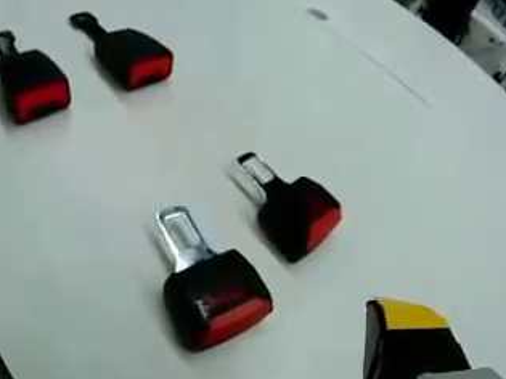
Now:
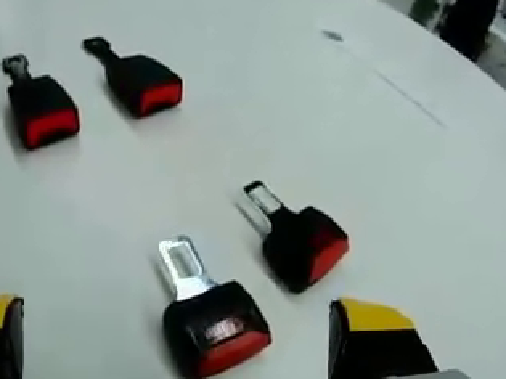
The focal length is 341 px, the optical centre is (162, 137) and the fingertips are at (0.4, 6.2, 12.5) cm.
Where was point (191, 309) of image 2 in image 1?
[191, 279]
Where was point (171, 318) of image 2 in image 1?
[171, 289]
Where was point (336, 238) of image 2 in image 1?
[330, 207]
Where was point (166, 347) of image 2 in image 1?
[167, 318]
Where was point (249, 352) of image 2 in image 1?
[252, 321]
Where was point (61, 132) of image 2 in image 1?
[52, 106]
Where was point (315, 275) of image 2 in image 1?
[311, 244]
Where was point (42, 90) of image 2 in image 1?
[31, 64]
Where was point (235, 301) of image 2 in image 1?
[235, 269]
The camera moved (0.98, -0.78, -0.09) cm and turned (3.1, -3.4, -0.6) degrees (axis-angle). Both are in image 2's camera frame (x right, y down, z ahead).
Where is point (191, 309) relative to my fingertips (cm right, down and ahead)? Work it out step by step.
Match in image 1: (191, 279)
Lens distortion: large, but it has little effect on this depth
With the camera's turn undone = (191, 279) rotated by (-3.1, 3.4, 0.6) degrees = (211, 303)
Disparity in x = 211 − 191 = 20 px
Pixels from centre = 211 − 162 = 49 px
Depth = (focal length × move right − pixels from centre × move ahead) ÷ disparity = (341 × 0.98 − 49 × (-0.09)) ÷ 20 = (334.18 − (-4.41)) ÷ 20 = 338.59 ÷ 20 = 16.9 cm
Right of the camera ≈ 1.6 cm
Down from the camera ≈ 9.3 cm
Offset = (right, down, depth) − fingertips = (1.6, 9.3, 16.9) − (0.4, 6.2, 12.5) = (1.2, 3.1, 4.4) cm
Between the fingers? no
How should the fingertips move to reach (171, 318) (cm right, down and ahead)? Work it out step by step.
Match in image 1: (171, 289)
Lens distortion: large, but it has little effect on this depth
With the camera's turn undone = (171, 289) rotated by (-3.1, 3.4, 0.6) degrees = (190, 312)
Disparity in x = 190 − 171 = 19 px
Pixels from centre = 190 − 162 = 28 px
Depth = (focal length × move right − pixels from centre × move ahead) ÷ disparity = (341 × 0.98 − 28 × (-0.09)) ÷ 19 = (334.18 − (-2.52)) ÷ 19 = 336.7 ÷ 19 = 17.7 cm
Right of the camera ≈ 0.5 cm
Down from the camera ≈ 10.4 cm
Offset = (right, down, depth) − fingertips = (0.5, 10.4, 17.7) − (0.4, 6.2, 12.5) = (0.1, 4.2, 5.2) cm
Between the fingers? no
